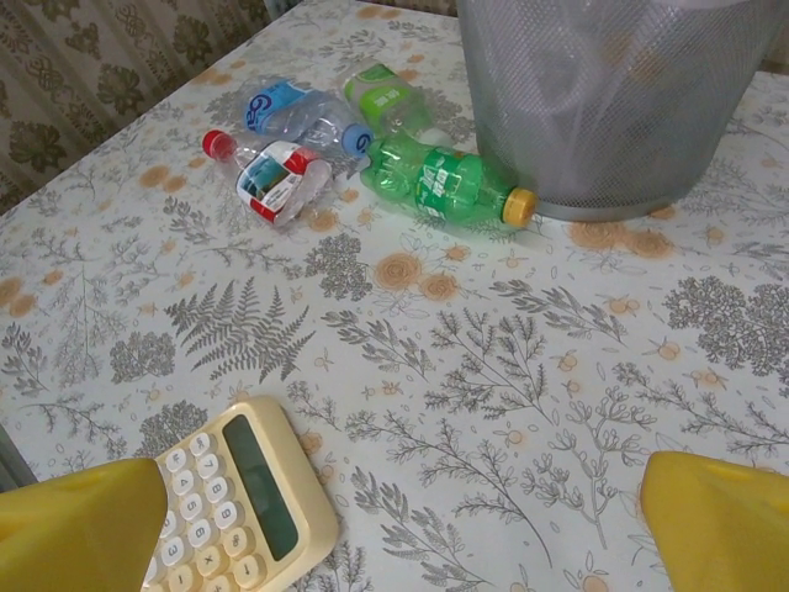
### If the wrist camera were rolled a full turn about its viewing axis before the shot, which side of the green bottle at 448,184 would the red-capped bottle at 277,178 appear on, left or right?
left

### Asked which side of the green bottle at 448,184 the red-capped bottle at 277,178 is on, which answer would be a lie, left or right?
right

